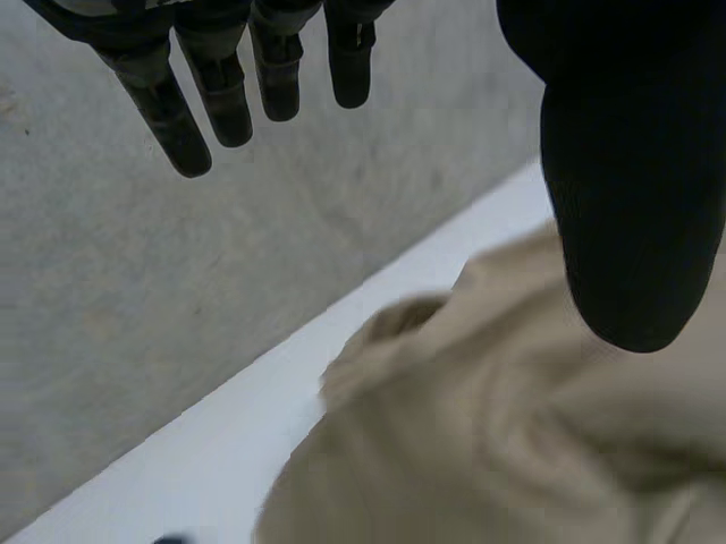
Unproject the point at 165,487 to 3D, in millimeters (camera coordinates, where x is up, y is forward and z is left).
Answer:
(-213, 443, 200)

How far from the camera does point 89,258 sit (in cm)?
52.8

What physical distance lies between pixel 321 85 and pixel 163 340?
414 mm

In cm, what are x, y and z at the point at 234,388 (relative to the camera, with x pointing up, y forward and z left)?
(-14.5, 57.2, 16.7)

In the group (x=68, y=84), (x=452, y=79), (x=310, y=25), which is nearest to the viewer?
(x=68, y=84)

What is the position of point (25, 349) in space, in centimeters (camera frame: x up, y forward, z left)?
(-8.5, 50.6, 38.9)

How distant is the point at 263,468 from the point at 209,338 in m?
0.253

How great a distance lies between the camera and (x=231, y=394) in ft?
1.833

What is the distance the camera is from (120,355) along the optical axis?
549 mm

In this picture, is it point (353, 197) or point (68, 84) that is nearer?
point (68, 84)

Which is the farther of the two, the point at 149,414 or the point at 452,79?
the point at 452,79

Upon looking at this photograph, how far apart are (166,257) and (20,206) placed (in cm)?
16.0

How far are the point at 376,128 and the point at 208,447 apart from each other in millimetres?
495

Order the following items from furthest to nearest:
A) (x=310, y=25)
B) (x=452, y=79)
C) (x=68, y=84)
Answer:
(x=452, y=79) → (x=310, y=25) → (x=68, y=84)

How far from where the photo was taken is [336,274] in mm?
667

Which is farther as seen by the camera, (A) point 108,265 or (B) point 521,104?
(B) point 521,104

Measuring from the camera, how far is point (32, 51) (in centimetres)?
49.2

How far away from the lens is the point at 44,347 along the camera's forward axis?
514 mm

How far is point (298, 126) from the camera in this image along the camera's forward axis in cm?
63.0

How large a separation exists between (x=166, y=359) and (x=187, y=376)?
36mm

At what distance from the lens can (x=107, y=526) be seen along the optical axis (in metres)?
0.432

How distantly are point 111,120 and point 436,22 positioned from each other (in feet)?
1.677

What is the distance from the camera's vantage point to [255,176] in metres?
0.608
